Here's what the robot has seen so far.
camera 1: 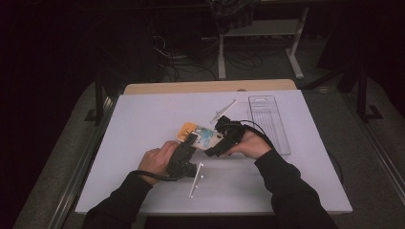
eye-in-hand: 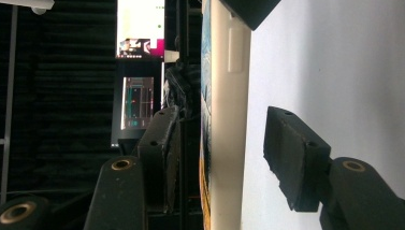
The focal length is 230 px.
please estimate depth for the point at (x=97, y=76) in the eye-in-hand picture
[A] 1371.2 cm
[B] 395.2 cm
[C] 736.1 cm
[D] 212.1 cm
[D] 212.1 cm
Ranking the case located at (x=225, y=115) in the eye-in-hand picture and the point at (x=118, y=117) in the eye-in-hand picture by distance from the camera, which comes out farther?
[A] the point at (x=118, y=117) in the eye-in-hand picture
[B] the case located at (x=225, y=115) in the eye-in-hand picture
[A] the point at (x=118, y=117) in the eye-in-hand picture
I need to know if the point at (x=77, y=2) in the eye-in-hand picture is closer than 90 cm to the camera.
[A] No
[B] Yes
[A] No
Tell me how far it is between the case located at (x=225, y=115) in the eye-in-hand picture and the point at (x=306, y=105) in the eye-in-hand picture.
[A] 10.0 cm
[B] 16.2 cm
[B] 16.2 cm
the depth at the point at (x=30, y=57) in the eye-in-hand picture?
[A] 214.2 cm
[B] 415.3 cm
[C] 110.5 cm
[A] 214.2 cm
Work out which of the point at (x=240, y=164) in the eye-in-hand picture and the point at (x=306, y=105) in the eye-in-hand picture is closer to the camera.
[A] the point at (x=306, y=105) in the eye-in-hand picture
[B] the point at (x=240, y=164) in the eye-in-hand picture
[B] the point at (x=240, y=164) in the eye-in-hand picture
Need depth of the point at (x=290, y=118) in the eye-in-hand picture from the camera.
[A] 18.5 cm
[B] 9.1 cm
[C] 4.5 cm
[B] 9.1 cm
